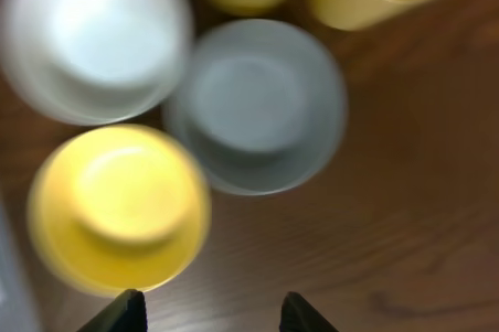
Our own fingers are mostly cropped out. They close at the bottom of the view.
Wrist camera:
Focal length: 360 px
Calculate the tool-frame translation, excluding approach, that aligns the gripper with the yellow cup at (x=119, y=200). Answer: left 74 millimetres and down 59 millimetres
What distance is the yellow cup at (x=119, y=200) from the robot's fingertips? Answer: about 213 millimetres
